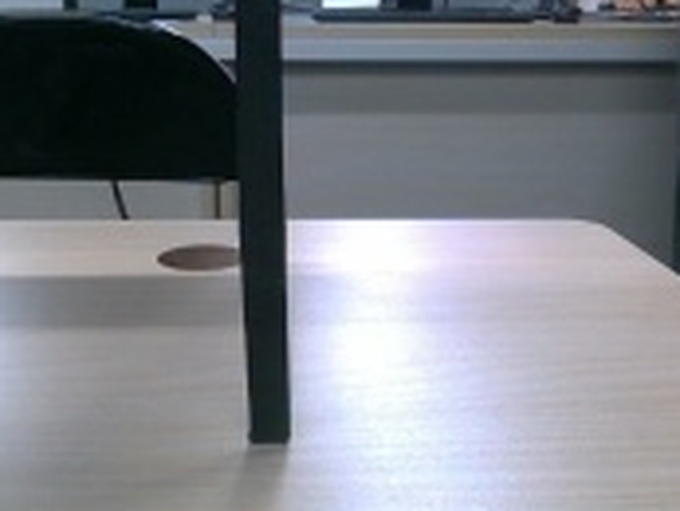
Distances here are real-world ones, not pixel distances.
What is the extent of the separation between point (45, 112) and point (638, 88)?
109.8 centimetres

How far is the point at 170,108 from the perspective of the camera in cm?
81.1

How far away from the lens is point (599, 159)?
5.099 ft

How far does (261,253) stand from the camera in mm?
195

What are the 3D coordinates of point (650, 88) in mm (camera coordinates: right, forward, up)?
(542, 1531, 292)

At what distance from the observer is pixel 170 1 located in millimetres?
1874

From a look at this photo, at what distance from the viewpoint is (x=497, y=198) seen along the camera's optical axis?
155.5cm

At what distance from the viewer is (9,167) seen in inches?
31.75

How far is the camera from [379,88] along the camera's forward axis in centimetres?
149.3

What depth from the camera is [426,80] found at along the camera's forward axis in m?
1.496

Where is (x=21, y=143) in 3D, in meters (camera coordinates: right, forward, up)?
(-0.303, 0.799, 0.106)

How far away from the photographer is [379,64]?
58.45 inches

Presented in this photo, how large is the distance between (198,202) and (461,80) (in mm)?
501

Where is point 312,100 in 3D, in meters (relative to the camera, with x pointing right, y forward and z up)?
(-0.049, 1.484, 0.268)
